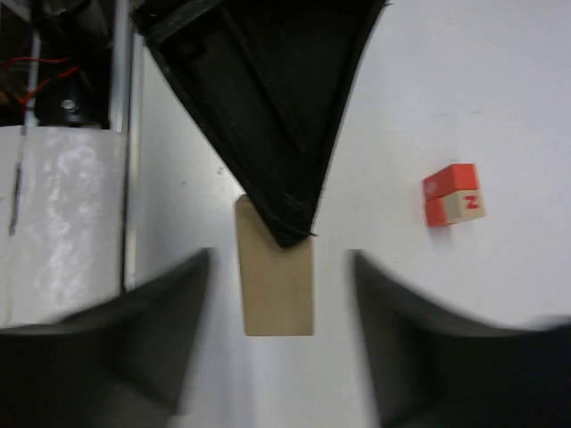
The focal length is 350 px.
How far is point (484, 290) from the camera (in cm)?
41.9
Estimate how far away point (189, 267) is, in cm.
11.7
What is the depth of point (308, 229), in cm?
12.5
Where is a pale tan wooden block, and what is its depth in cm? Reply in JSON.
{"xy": [277, 274], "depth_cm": 13.7}
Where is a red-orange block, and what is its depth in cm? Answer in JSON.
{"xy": [457, 177], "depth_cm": 37.6}
